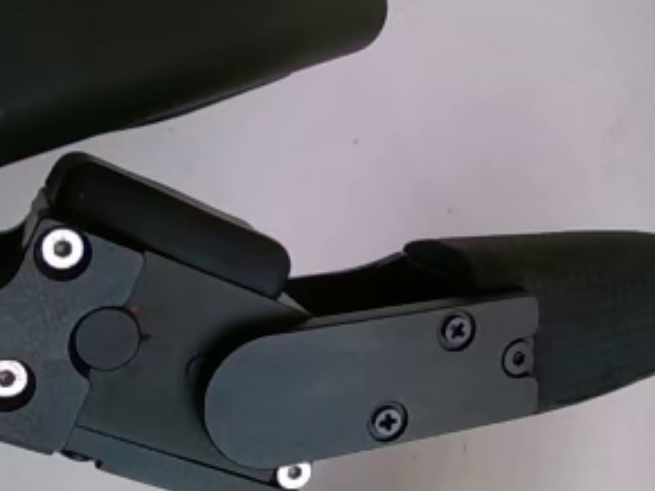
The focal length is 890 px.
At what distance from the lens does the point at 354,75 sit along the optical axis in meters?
0.230

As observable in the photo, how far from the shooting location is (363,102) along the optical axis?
0.762 ft

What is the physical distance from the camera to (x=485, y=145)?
27.9 centimetres

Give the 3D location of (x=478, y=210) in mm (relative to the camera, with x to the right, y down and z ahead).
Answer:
(47, -11, 275)

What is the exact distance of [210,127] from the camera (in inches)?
7.54

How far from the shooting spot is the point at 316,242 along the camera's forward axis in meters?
0.217

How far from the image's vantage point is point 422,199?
0.252m

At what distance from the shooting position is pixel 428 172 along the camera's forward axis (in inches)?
10.01

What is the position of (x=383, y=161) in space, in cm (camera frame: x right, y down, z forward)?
(1.5, -2.3, 23.8)

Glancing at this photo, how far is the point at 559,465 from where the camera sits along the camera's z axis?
30.8 cm

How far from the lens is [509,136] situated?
0.291 metres

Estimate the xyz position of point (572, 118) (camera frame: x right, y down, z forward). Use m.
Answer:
(0.091, -0.047, 0.327)
